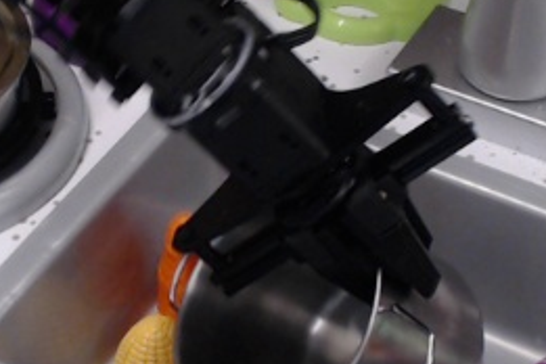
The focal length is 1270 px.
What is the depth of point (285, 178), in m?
0.394
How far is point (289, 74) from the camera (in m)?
0.402
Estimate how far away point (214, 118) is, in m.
0.368
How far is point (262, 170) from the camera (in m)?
0.391
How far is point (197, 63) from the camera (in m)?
0.368
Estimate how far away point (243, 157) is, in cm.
38.8
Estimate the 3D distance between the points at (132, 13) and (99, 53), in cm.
2.2
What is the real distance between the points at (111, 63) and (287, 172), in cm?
6.4
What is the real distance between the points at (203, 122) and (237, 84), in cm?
1.5
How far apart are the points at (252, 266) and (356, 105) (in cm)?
6.6
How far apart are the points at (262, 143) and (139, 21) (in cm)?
5.6
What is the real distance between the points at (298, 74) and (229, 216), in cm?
5.1
